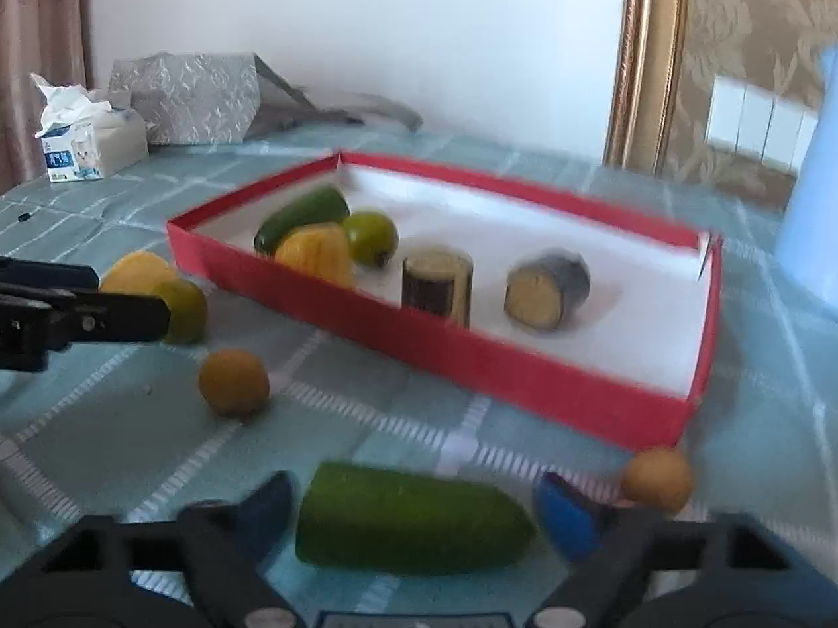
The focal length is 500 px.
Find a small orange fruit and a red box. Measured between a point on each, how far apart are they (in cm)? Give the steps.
Small orange fruit: pixel (233, 382), depth ≈ 19.2 cm
Red box: pixel (570, 391), depth ≈ 18.2 cm
Gap across the image ≈ 13.3 cm
Depth gap = 19.2 - 18.2 = 1.0 cm
Total distance = sqrt(gap across the image^2 + depth gap^2) = sqrt(13.3^2 + 1.0^2) = 13.3 cm
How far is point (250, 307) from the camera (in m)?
0.268
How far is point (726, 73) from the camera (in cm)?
46.2
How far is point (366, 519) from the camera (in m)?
0.132
